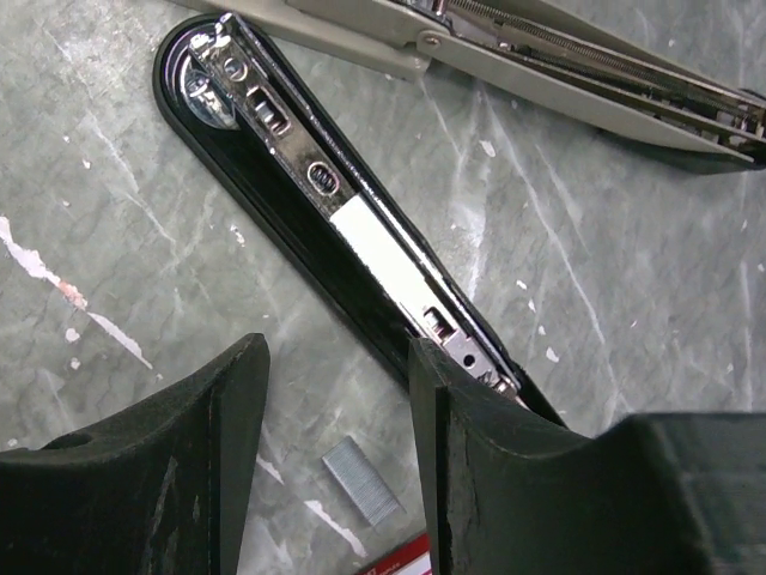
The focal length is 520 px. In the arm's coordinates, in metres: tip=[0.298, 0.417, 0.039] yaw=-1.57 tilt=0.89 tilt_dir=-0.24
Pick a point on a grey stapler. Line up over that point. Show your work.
Grey stapler: at (518, 42)
Where the gripper would land: (317, 338)
Offset right in the image ≈ 0.062 m
Offset up in the image ≈ 0.098 m
Image right, in the arm's axes = (cos(yaw), sin(yaw)) = (cos(-1.57), sin(-1.57)) = (0.001, -1.000)
Image up, in the arm's axes = (-sin(yaw), cos(yaw)) = (1.000, 0.001)
Move = offset right × image right + offset up × image up = 0.062 × (0.001, -1.000) + 0.098 × (1.000, 0.001) = (0.098, -0.062) m
Target = tip + move = (0.298, 0.417) + (0.098, -0.062) = (0.396, 0.355) m
Length of the move = √(0.098² + (-0.062)²) = 0.116 m
Lined up before moving (within 0.02 m)? 0.116 ≥ 0.02, so no
